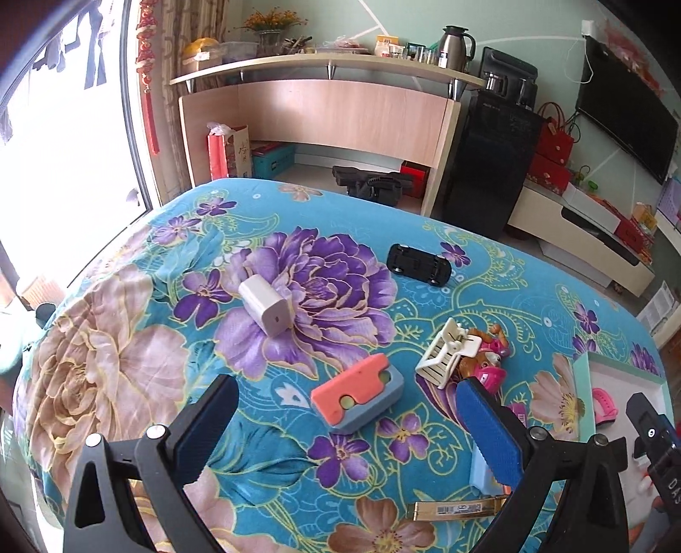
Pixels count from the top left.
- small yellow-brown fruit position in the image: no small yellow-brown fruit in view
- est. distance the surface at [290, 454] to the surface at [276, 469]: 0.6 inches
